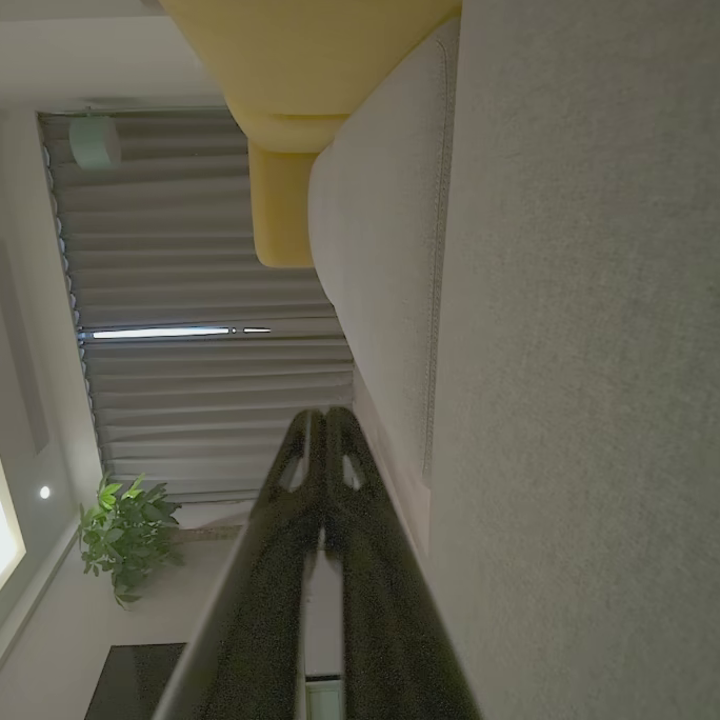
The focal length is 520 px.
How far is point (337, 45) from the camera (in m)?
0.708
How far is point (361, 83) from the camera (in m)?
0.963
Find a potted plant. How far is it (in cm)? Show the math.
Pixel: (128, 536)
Edges: (125, 485), (134, 600)
Span in pixels = sqrt((134 - 125)^2 + (600 - 485)^2) = 115 px
Actual span: about 76.0 cm
Depth = focal length * actual span / span in pixels = 520 * 76.0 / 115 = 343.7 cm
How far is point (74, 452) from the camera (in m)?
4.073
